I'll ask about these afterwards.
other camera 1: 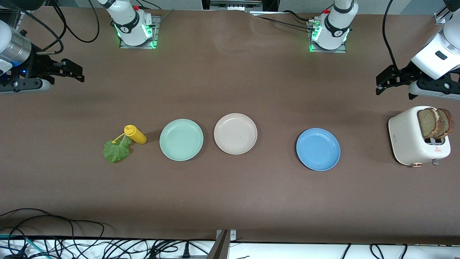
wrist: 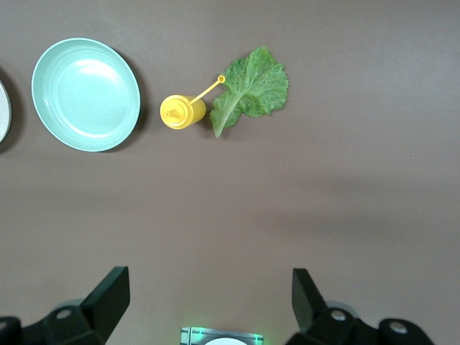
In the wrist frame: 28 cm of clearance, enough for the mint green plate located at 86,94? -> yep
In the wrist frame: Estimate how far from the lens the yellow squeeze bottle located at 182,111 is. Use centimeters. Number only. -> 37.8
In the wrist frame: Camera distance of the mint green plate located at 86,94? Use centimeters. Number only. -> 52.0
